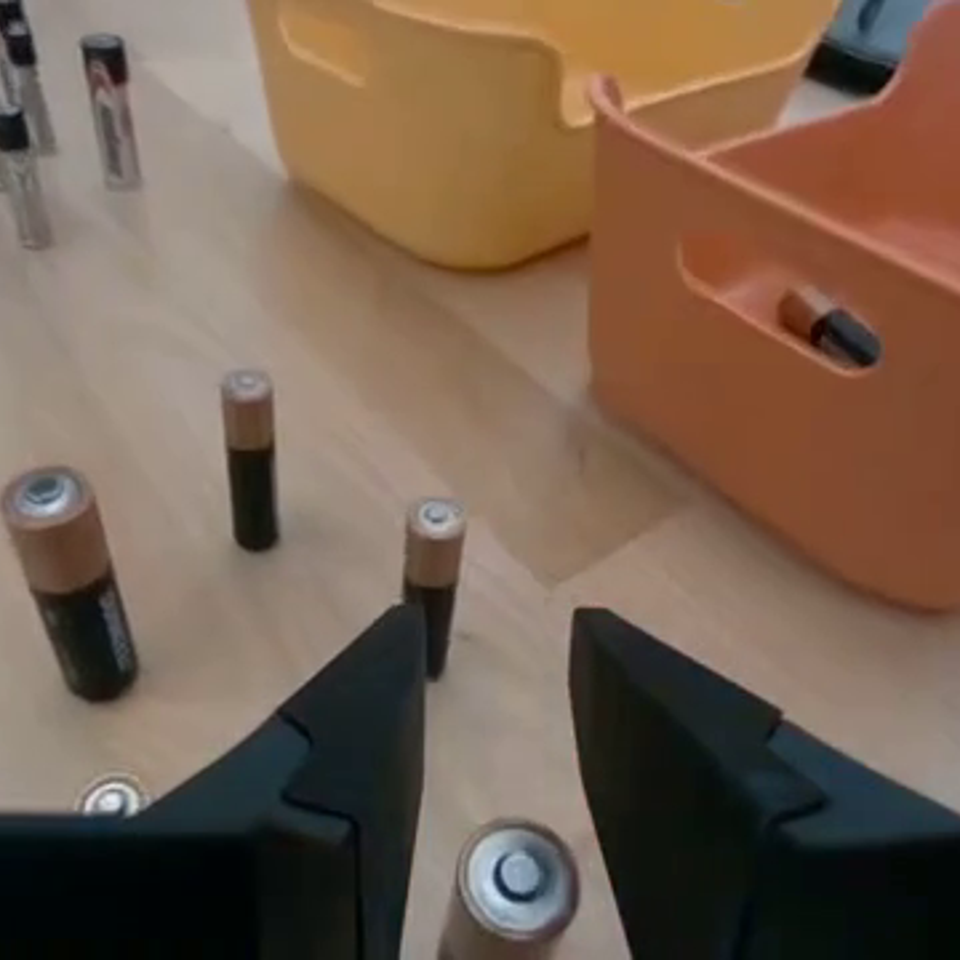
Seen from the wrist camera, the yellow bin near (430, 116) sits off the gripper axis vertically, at 67 mm up.
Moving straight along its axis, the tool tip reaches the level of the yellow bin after 164 mm.
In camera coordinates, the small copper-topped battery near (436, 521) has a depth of 141 mm.
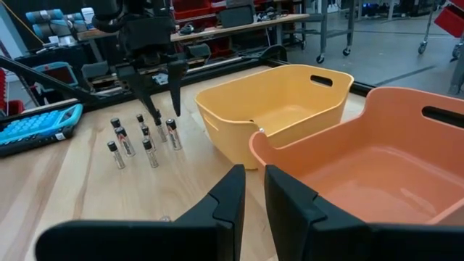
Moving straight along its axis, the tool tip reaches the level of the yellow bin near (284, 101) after 325 mm.
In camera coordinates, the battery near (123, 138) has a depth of 358 mm.
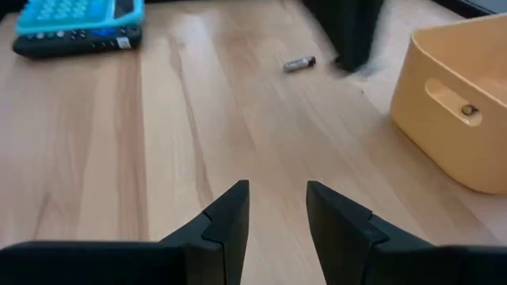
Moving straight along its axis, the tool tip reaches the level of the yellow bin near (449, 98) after 183 mm.
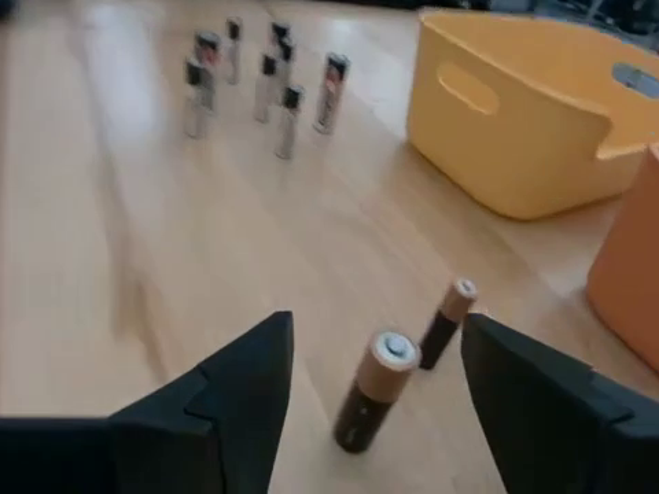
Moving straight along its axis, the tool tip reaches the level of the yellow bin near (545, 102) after 125 mm.
